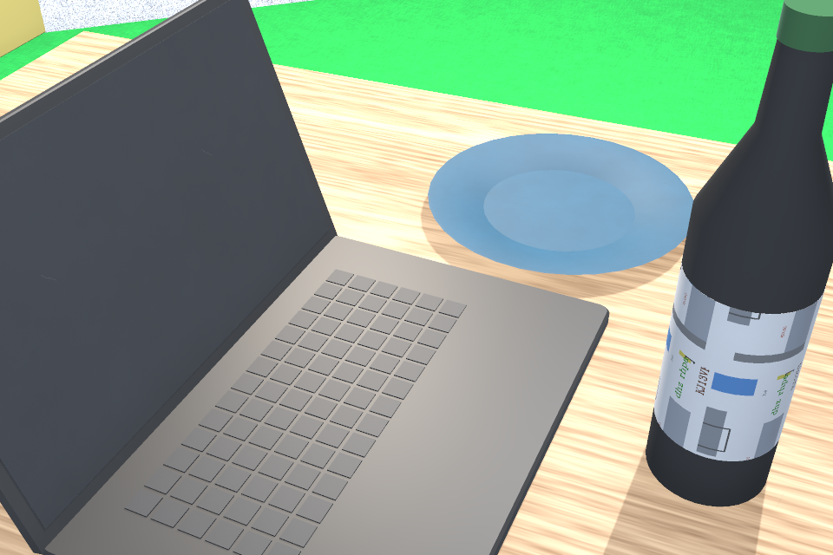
Depth ordering question: the laptop at (245, 331) in front of the bottle at (751, 281) relative to the camera?
A. Yes B. No

B

Depth ordering question: the plate at (560, 204) in front of the surface at (77, 479) relative to the camera?
A. No B. Yes

A

Depth ordering question: the surface at (748, 493) in front of the surface at (488, 93) relative to the camera?
A. Yes B. No

A

Depth ordering question: the surface at (830, 336) in front of the surface at (726, 87) relative to the camera?
A. Yes B. No

A

What's the depth of the surface at (252, 471) in this frame?
A. 609 millimetres B. 2174 millimetres C. 4107 millimetres D. 1151 millimetres

A

How long would a straight line from the laptop at (245, 331) to the plate at (560, 204) be?
A. 310 millimetres B. 168 millimetres

A

what depth is the surface at (201, 358) at
A. 2567 millimetres B. 1645 millimetres C. 1055 millimetres D. 676 millimetres

D

